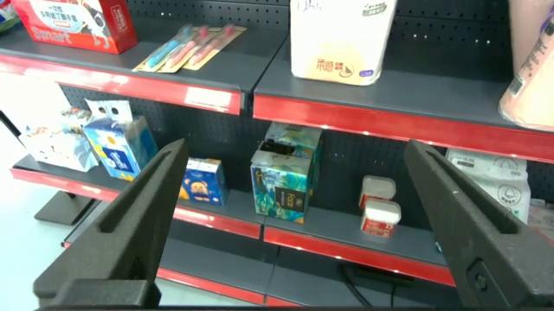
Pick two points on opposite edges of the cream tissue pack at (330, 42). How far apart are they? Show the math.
Actual size: about 15.3 cm
Edges: (291, 42), (386, 42)
Size in pixels = 386 - 291 = 95 px
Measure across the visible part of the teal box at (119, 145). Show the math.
Actual size: about 15.8 cm
Edges: (100, 157), (148, 129)
Size in pixels = sqrt((148 - 100)^2 + (157 - 129)^2) = 56 px
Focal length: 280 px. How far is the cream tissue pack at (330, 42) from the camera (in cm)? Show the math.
Distance = focal length * actual size / size in pixels = 280 * 15.3 / 95 = 45.1 cm
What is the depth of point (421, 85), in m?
0.492
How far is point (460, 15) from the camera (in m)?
0.570
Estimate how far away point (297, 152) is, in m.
0.662
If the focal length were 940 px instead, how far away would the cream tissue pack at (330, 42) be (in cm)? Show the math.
Distance = focal length * actual size / size in pixels = 940 * 15.3 / 95 = 151.4 cm
